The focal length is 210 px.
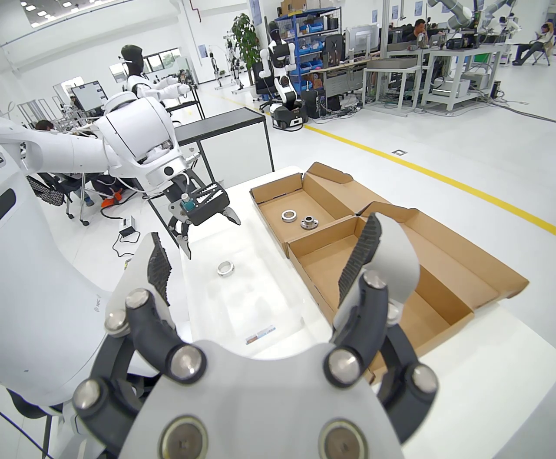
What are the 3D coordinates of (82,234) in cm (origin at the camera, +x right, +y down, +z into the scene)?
(-201.7, 15.2, 221.6)

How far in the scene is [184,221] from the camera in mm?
386

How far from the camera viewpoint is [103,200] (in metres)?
2.628

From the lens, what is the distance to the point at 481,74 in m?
3.094

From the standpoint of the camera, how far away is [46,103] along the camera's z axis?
4.626m

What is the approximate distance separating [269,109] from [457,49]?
3197 mm

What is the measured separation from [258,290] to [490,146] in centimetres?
317.6

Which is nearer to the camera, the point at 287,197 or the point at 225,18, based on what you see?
the point at 287,197

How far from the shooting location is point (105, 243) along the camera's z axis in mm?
1986

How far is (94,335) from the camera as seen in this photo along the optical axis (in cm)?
35.2

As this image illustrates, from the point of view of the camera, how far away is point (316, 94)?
12.094 ft

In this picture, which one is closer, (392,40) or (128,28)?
(392,40)

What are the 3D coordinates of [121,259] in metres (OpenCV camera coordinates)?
(-1.250, 0.333, 1.757)

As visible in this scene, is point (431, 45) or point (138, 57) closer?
point (138, 57)

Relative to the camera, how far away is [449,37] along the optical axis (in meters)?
3.138

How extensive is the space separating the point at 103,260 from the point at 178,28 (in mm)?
6045

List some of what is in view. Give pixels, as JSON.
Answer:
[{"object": "matching ring", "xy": [289, 215]}]

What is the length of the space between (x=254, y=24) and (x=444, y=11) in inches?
149.52
